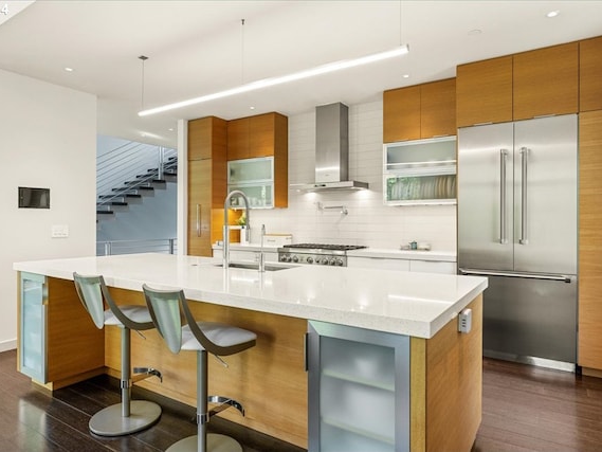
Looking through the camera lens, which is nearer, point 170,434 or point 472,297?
point 472,297

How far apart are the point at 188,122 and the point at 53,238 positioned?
2662 millimetres

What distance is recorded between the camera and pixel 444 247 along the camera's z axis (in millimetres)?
4703

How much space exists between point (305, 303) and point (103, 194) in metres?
8.89

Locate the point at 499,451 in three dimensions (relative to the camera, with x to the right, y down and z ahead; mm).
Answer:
(1138, 1290, 2260)

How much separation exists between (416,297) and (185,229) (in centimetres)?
495

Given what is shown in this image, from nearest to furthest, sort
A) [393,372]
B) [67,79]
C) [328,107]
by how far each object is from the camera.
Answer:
1. [393,372]
2. [67,79]
3. [328,107]

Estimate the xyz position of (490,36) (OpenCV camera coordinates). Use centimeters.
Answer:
(160, -160, 334)

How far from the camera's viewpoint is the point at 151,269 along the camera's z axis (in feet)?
8.96

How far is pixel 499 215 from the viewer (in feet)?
12.3

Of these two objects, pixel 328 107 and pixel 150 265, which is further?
pixel 328 107

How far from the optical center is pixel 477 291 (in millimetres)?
2094

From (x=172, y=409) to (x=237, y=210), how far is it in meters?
3.95

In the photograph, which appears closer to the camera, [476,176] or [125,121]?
[476,176]

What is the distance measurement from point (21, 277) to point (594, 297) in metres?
4.77

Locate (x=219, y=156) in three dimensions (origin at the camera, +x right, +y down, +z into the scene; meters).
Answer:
(-1.25, -1.07, 6.01)

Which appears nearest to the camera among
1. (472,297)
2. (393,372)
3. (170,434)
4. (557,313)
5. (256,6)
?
(393,372)

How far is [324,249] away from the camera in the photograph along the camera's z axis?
15.9 ft

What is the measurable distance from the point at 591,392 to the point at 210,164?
5.11 m

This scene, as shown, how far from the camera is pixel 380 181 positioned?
5.16m

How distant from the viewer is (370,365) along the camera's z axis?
1.58 m

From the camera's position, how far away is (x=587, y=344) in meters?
3.40

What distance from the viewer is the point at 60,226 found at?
4637mm
